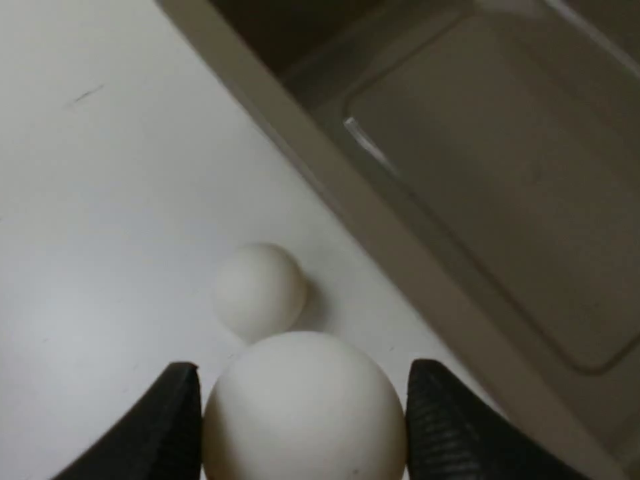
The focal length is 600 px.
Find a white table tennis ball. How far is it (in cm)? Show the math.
Pixel: (304, 411)
Opposite edges: (207, 406), (401, 406)
Span in pixels = 401 − 207 = 194 px
Real span ≈ 3.6 cm
Distance = focal length × real span ÷ span in pixels = 600 × 3.6 ÷ 194 = 11.1 cm
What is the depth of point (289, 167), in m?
0.301
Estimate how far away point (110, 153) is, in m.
0.303
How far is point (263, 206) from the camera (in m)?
0.294
